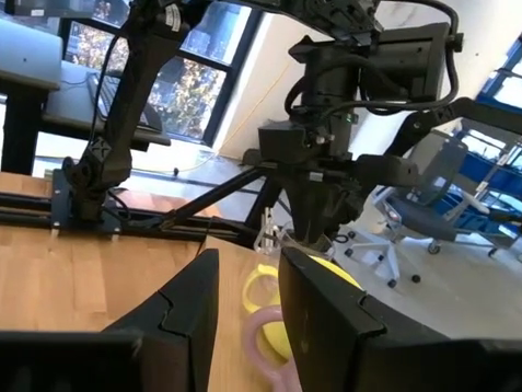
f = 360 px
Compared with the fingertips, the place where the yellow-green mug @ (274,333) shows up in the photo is lower.
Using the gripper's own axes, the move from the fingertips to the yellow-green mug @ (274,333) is 0.051 m right, 0.196 m down and 0.194 m forward.
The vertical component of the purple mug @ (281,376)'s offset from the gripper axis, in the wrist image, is 0.204 m down.
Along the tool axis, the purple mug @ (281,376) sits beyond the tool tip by 0.148 m.
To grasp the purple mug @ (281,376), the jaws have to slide right.
